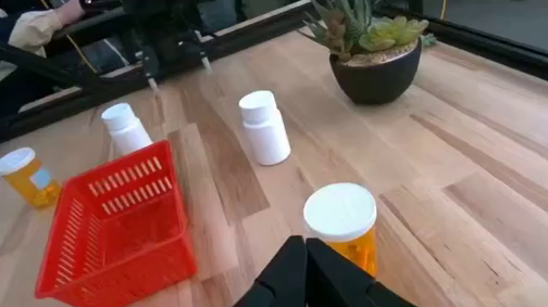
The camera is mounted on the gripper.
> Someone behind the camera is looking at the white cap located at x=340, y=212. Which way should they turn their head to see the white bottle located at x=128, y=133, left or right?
Left
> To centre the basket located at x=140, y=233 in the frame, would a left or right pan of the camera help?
Left
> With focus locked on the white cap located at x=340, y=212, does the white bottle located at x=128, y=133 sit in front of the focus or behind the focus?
Behind the focus
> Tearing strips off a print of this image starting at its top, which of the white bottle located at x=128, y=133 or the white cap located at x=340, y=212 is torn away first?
The white bottle
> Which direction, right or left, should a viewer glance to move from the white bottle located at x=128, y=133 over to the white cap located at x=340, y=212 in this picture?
Right
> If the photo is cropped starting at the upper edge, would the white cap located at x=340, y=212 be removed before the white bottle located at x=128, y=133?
No
